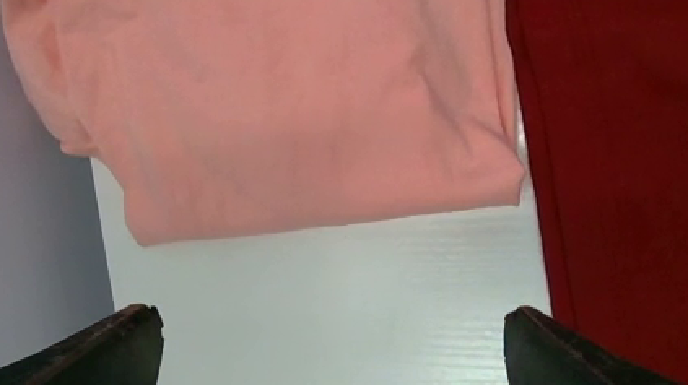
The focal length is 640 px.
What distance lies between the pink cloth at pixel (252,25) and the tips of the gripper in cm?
17.4 cm.
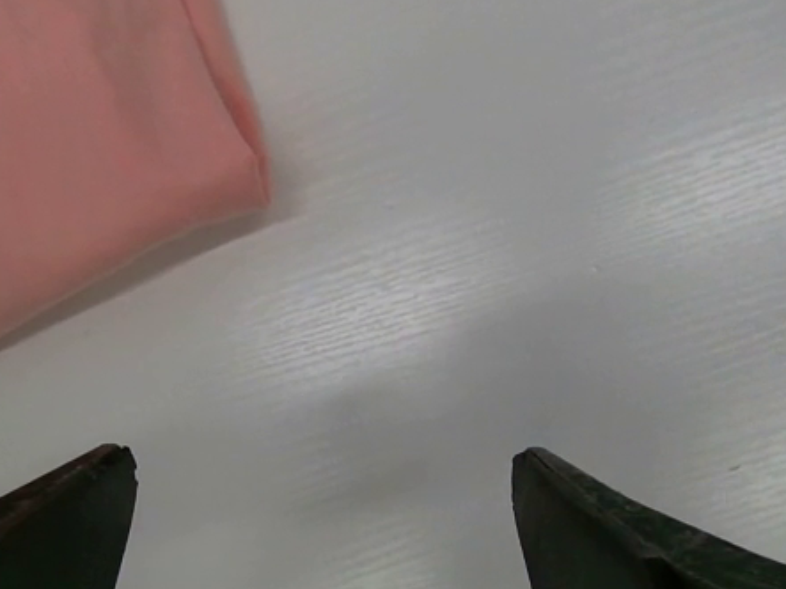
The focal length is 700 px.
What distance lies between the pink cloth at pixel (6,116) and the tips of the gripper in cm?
16.0 cm.
